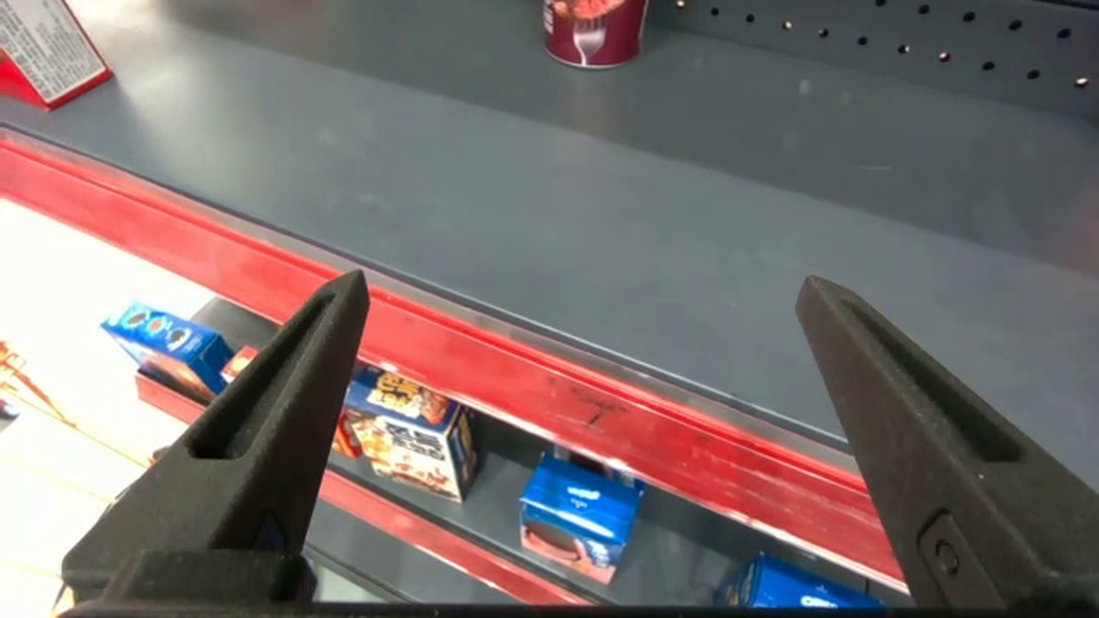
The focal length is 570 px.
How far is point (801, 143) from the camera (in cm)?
35.8
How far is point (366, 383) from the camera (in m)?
0.519
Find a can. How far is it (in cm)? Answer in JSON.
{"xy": [593, 26], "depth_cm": 37.4}
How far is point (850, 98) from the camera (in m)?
0.392
